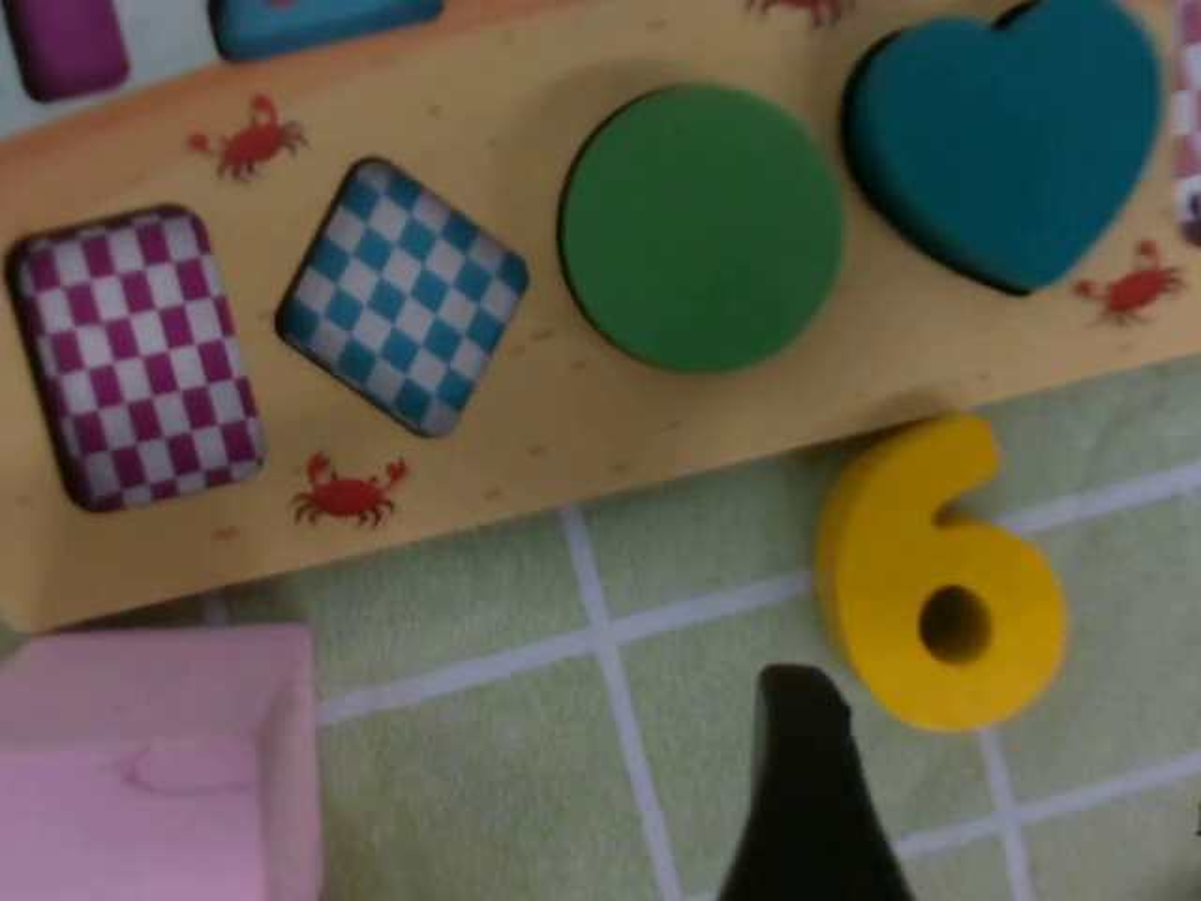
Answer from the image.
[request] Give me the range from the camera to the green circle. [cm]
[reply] About 14.0 cm.
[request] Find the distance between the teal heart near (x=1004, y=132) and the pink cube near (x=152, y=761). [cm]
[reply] About 12.5 cm.
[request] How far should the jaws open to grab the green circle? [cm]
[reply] About 3.5 cm.
